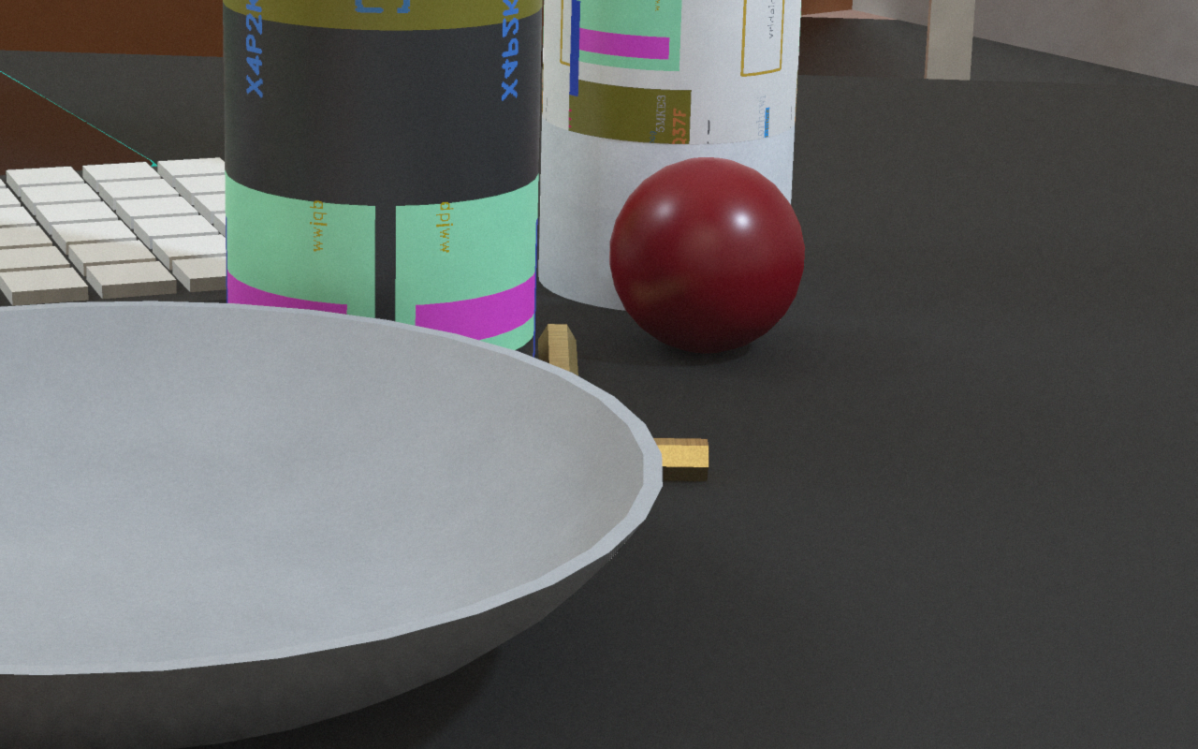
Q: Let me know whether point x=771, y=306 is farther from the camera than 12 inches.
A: Yep.
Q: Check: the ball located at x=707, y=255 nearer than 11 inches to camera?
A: Nope.
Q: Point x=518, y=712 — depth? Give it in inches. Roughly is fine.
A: Around 17 inches.
